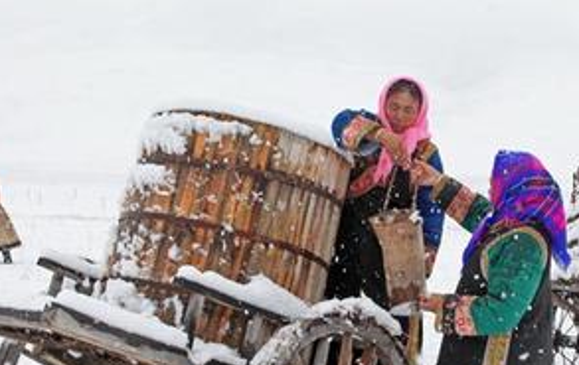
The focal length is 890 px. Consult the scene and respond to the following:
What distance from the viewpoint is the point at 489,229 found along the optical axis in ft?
14.2

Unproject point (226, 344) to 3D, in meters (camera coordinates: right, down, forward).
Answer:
(-0.29, 0.74, 4.09)

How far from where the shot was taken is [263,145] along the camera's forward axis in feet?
13.5

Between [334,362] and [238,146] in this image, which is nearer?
[238,146]

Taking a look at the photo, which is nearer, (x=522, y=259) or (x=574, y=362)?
(x=522, y=259)

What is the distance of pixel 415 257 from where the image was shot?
4.19 meters

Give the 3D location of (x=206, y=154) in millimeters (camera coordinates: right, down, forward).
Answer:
(-371, -122, 4141)

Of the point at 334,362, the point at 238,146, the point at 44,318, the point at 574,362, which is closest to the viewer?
the point at 44,318

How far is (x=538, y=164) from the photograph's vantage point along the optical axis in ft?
14.1

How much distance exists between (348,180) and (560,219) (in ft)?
3.61

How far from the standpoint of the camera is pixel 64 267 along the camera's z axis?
4.69 meters

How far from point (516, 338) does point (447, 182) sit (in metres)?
0.91

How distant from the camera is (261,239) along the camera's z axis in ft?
13.5

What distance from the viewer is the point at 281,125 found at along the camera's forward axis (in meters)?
4.14

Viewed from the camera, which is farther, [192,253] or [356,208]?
[356,208]

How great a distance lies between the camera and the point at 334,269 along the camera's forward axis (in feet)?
16.3

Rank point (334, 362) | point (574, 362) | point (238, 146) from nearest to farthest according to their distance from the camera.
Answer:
point (238, 146)
point (334, 362)
point (574, 362)

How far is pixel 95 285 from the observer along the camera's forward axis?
4.54m

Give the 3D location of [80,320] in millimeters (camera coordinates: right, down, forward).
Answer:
(-797, 533, 3499)

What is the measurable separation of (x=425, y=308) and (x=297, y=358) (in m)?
0.75

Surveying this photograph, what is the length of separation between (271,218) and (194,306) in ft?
1.83

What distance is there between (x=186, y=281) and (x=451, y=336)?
1.48m

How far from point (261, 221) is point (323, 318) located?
1.76 feet
